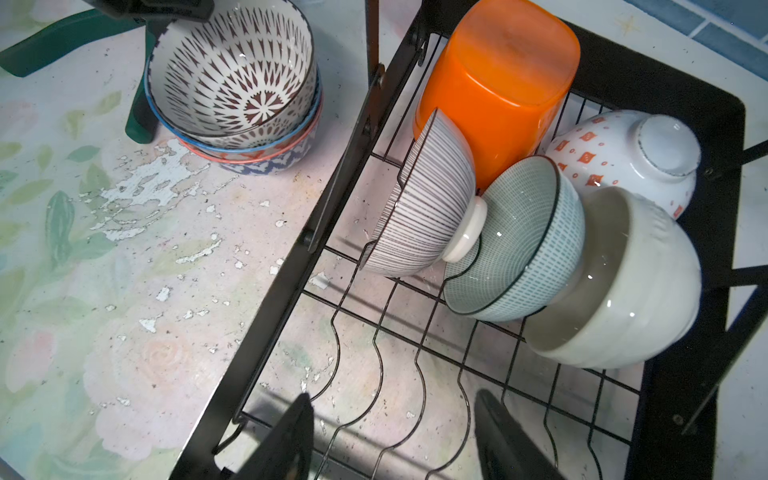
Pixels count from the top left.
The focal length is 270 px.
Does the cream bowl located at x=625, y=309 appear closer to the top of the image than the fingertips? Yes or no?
Yes
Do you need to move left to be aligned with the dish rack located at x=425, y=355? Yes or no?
No
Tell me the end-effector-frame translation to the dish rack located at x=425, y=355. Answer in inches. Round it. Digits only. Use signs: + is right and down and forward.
+1, +4, +4
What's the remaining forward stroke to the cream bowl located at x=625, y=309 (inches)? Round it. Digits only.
2
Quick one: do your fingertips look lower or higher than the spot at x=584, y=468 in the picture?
Higher
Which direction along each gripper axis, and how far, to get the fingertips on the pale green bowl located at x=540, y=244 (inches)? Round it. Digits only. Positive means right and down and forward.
+3, -1, +2
